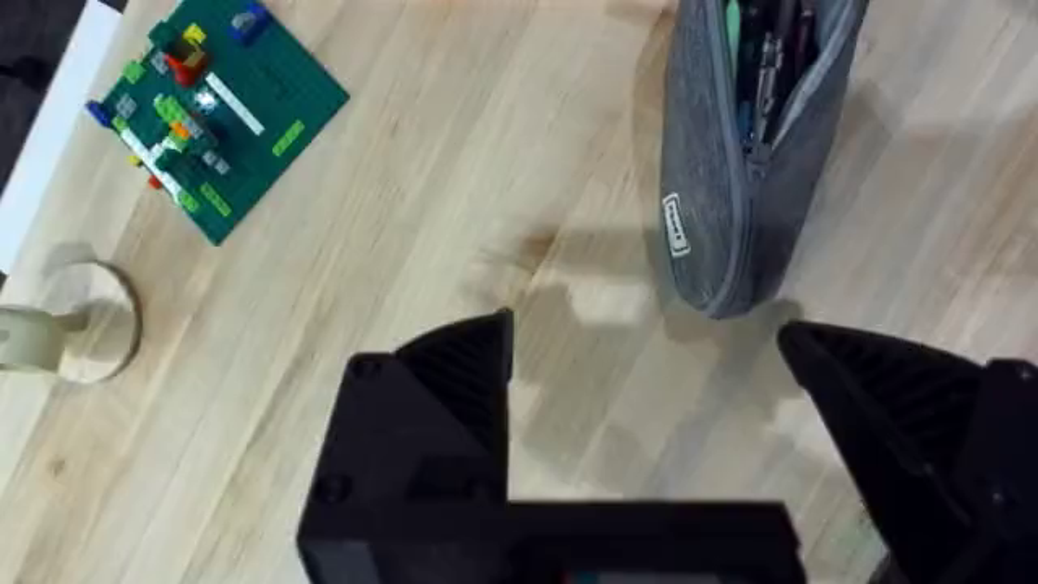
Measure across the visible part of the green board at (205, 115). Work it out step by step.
Actual size ≈ 14.9 cm
Opposite edges: (150, 173), (288, 31)
Size in pixels = √((288 - 150)² + (173 - 31)²) = 198 px
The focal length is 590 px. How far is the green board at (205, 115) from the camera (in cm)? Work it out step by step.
Distance = focal length × actual size / size in pixels = 590 × 14.9 / 198 = 44.4 cm
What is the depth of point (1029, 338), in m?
0.364
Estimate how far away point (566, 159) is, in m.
0.419
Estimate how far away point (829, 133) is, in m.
0.334
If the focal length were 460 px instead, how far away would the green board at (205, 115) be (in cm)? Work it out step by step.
Distance = focal length × actual size / size in pixels = 460 × 14.9 / 198 = 34.6 cm
